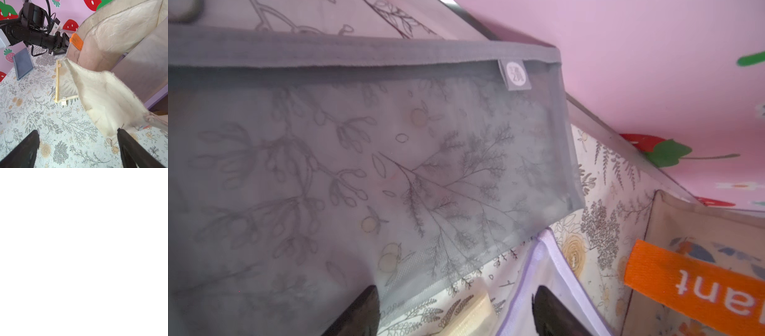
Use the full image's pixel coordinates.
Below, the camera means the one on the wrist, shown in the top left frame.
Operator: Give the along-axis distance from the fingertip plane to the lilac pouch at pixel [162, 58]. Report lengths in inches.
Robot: The gripper's remaining advance to be level with the lilac pouch at pixel [162, 58] is 5.9 inches.
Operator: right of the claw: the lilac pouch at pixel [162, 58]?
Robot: Yes.
